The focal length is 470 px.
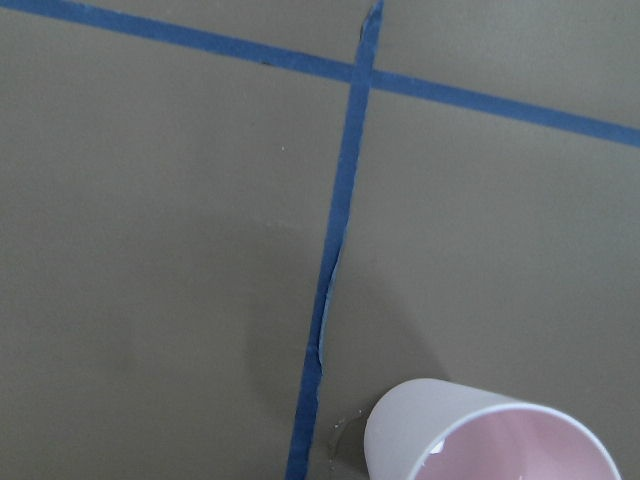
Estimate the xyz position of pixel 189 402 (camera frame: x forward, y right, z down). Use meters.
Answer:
(0.213, -0.060, 0.073)

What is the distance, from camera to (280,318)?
0.725ft

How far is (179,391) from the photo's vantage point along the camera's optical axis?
0.21 meters

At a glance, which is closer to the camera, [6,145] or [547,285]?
[6,145]

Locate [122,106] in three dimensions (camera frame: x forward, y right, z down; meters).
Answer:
(0.218, -0.093, -0.064)

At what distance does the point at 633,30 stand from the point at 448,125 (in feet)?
0.41

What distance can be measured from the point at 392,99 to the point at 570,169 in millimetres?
102

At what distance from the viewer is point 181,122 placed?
0.725 feet

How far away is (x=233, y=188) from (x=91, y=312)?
0.09 metres

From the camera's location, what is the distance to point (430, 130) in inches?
9.32

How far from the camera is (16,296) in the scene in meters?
0.21

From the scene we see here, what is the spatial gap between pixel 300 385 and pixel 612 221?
185 mm

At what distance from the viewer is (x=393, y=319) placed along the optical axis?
22.8 centimetres

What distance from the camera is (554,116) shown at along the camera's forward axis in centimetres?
24.7

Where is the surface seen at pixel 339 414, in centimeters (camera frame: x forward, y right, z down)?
(22.2, 0.9, 8.2)

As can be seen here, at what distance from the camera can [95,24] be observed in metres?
0.22

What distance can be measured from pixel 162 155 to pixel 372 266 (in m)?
0.11

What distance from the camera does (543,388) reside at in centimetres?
23.6

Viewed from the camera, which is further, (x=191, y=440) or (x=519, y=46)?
(x=519, y=46)

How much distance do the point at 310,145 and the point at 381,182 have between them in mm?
40

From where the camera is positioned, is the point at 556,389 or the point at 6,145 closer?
the point at 6,145
